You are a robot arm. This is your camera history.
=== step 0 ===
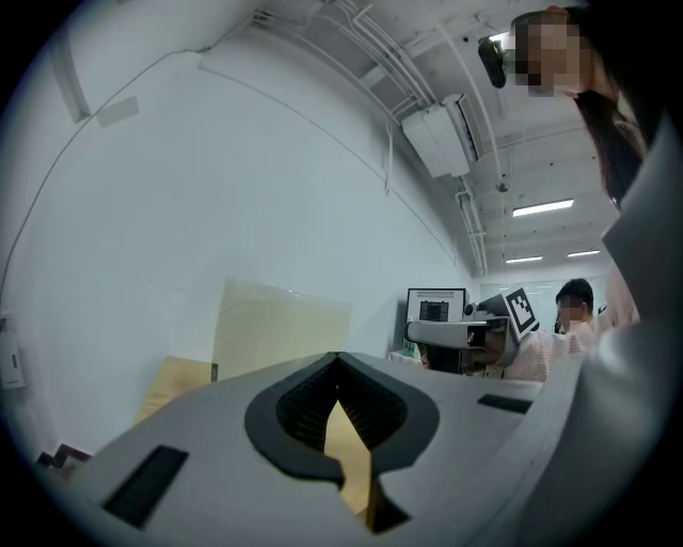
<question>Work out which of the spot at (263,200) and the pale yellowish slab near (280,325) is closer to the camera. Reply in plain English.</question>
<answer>The pale yellowish slab near (280,325).</answer>
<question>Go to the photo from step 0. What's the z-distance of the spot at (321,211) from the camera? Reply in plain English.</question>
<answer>Estimated at 33.5 inches.</answer>
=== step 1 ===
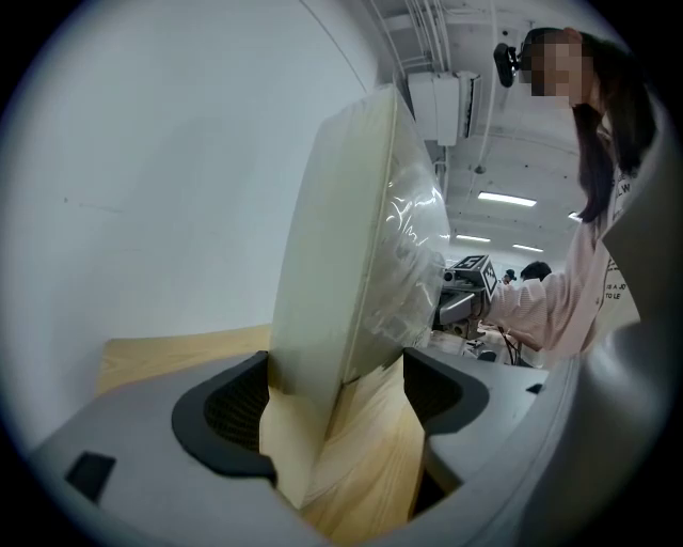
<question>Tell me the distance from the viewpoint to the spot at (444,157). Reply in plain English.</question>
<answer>The spot at (444,157) sits about 80.0 inches away.</answer>
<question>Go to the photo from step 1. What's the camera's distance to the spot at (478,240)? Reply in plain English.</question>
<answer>Depth: 194.7 inches.</answer>
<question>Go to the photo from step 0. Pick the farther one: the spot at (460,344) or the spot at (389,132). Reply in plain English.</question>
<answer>It would be the spot at (389,132).</answer>
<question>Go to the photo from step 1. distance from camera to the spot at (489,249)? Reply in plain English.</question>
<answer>183.3 inches or so.</answer>
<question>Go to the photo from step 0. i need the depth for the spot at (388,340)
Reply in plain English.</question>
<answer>About 47.5 inches.</answer>
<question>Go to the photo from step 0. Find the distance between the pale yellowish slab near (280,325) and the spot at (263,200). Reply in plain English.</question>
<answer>Approximately 24.3 inches.</answer>
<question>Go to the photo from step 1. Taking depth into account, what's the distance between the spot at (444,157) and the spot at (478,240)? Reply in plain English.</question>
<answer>I'd say 180.6 inches.</answer>
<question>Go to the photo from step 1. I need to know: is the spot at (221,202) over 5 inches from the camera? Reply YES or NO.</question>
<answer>YES</answer>
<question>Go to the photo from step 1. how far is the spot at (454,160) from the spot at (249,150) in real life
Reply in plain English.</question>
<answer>My estimate is 175.6 inches.</answer>
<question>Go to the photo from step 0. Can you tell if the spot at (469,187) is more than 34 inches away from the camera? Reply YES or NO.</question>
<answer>YES</answer>
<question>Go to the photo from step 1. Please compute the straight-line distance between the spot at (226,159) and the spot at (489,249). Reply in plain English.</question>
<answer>They're about 282.9 inches apart.</answer>
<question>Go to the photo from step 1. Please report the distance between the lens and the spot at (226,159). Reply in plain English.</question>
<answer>11.4 inches, roughly.</answer>
